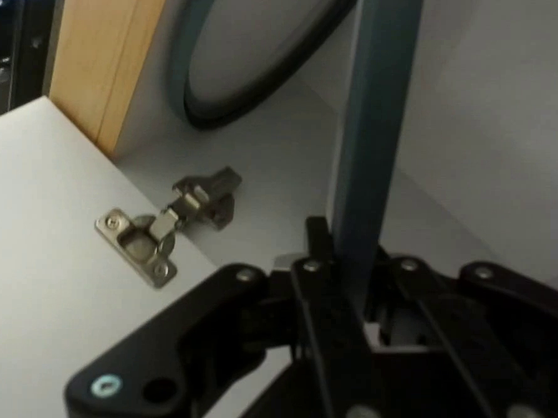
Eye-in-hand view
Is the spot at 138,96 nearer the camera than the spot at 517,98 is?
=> yes
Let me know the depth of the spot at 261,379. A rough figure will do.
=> roughly 32 centimeters
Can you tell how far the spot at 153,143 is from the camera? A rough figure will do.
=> roughly 35 centimeters
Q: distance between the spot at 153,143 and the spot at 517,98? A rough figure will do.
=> roughly 36 centimeters
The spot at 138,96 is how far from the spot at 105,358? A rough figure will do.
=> roughly 23 centimeters
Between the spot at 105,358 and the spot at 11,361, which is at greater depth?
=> the spot at 11,361
